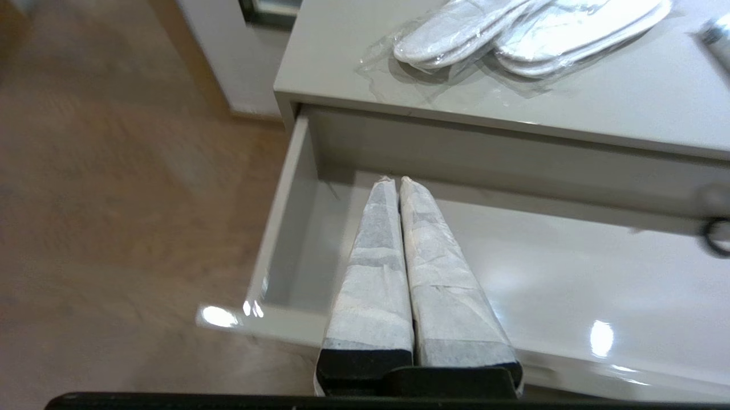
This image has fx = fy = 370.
range the slippers at (530, 28) to the spot at (459, 23) (millimeters): 91
viewer distance to the slippers at (530, 28) (millimeters): 471
foreground pick, the spot at (231, 128) vs the spot at (564, 25): spot at (564, 25)
farther object (the spot at (680, 134) | the spot at (643, 245)): spot at (643, 245)
